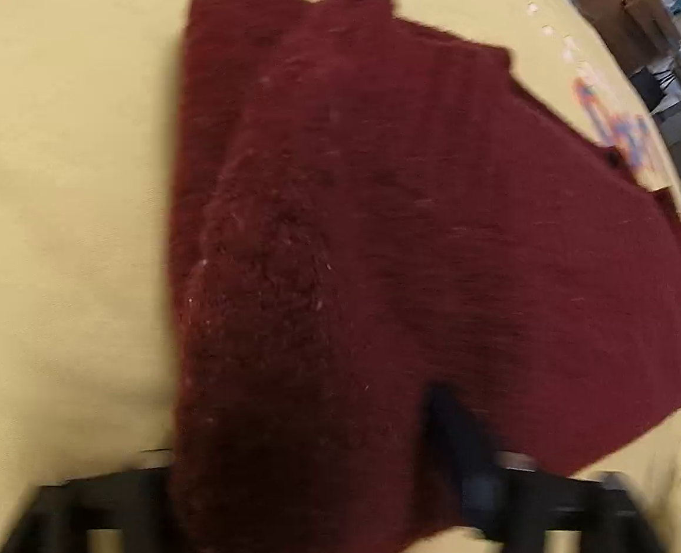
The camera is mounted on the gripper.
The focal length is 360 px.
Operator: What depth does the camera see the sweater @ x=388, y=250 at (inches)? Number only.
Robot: 4
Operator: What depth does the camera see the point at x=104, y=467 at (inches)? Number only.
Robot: 3
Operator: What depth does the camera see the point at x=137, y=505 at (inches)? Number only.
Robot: 2
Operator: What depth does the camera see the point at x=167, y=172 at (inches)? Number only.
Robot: 5
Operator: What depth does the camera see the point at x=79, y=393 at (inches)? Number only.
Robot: 3
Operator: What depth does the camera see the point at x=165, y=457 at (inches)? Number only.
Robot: 3
